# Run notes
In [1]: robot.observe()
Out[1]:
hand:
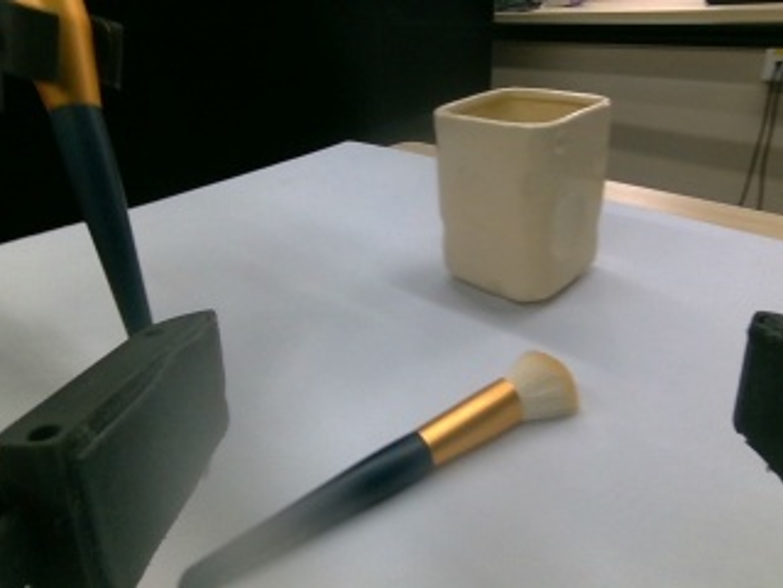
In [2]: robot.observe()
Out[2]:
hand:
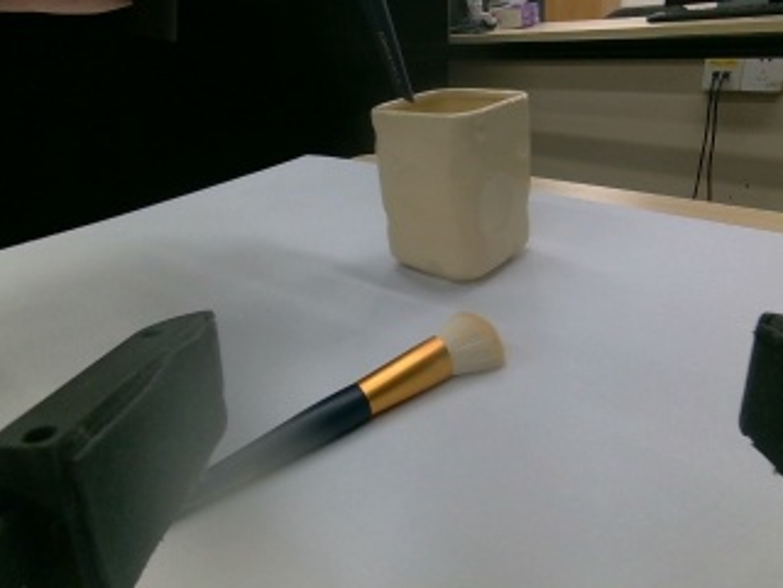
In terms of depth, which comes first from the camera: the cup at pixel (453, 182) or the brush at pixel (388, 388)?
The brush.
